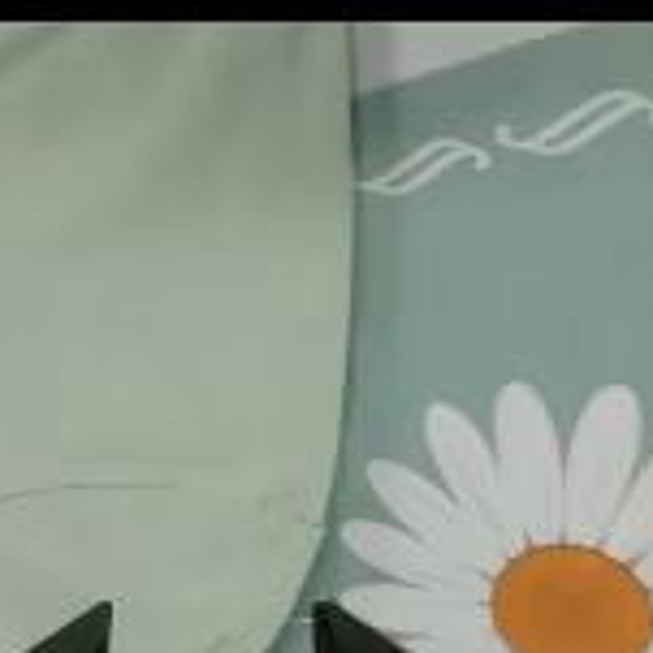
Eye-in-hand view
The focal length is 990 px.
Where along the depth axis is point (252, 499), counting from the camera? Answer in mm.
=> 272 mm
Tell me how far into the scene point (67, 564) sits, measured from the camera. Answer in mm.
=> 303 mm
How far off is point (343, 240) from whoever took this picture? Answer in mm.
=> 243 mm
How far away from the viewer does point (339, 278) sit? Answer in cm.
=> 24.6 cm
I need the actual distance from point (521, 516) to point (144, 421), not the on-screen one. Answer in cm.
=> 10.6 cm
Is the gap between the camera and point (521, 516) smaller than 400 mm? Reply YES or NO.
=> YES
